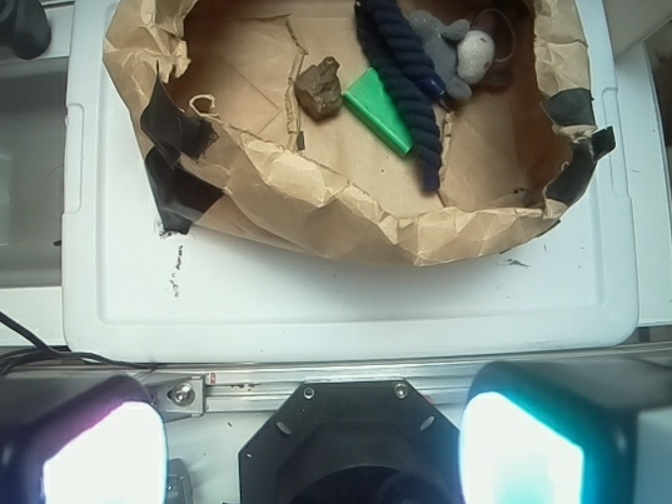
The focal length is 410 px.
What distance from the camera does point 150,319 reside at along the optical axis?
28.9 centimetres

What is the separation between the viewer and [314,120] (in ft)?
0.971

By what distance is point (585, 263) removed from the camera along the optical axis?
1.031 ft

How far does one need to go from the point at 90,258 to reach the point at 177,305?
76mm

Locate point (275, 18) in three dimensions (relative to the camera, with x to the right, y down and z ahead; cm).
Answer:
(-4.3, -17.3, 29.7)

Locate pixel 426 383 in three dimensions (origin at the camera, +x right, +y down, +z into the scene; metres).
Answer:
(0.065, 0.094, 0.300)

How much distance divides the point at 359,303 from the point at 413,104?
142 millimetres

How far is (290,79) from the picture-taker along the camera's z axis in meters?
0.295

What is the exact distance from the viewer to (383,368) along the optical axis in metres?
0.299

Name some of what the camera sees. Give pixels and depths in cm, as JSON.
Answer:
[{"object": "rock", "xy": [320, 88], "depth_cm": 28.7}]

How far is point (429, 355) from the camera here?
301 millimetres

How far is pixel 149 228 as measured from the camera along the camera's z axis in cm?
29.4

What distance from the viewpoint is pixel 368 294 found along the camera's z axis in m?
0.300

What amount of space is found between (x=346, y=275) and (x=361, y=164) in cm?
8.0

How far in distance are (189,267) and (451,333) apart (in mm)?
195
